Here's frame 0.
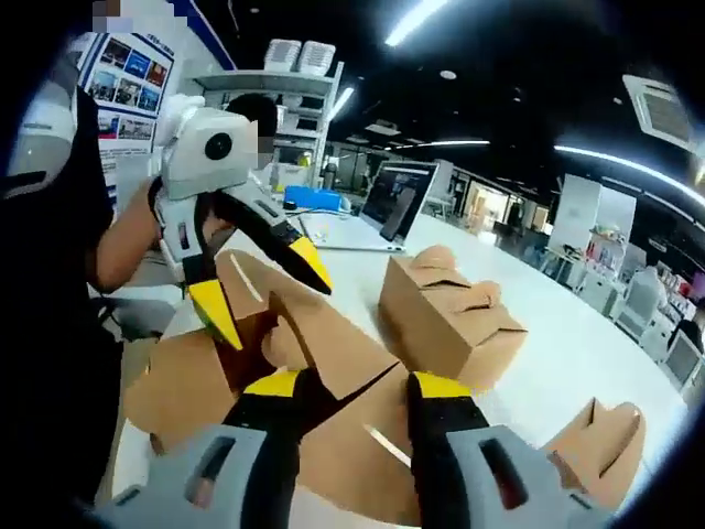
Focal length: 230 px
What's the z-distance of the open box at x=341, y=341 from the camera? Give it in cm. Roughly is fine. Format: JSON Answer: {"answer_cm": 14}
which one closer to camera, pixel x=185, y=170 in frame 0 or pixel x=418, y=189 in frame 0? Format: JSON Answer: {"answer": "pixel x=185, y=170 in frame 0"}
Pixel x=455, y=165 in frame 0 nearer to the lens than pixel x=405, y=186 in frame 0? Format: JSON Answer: {"answer": false}
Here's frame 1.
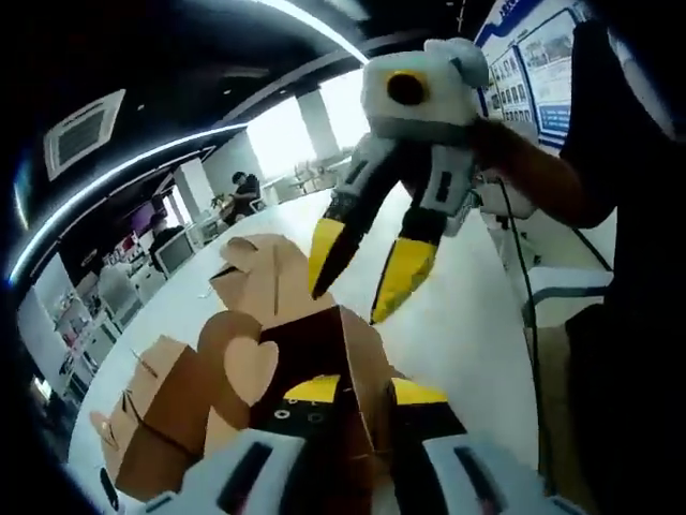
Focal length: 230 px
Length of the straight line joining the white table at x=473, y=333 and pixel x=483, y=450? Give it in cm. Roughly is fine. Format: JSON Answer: {"answer_cm": 16}
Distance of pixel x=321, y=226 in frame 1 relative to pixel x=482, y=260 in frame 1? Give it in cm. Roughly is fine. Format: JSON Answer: {"answer_cm": 23}
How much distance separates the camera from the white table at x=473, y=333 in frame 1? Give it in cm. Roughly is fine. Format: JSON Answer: {"answer_cm": 19}
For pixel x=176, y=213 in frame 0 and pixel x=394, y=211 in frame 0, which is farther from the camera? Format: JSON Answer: {"answer": "pixel x=394, y=211 in frame 0"}
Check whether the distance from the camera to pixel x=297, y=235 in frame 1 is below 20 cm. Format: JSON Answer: {"answer": false}
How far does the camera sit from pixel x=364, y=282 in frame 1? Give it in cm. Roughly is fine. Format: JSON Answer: {"answer_cm": 31}
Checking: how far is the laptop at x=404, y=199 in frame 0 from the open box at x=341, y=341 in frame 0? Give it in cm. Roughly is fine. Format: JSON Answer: {"answer_cm": 58}
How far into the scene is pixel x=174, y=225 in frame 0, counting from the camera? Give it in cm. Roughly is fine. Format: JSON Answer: {"answer_cm": 13}
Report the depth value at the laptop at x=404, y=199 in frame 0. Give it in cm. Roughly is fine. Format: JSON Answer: {"answer_cm": 65}
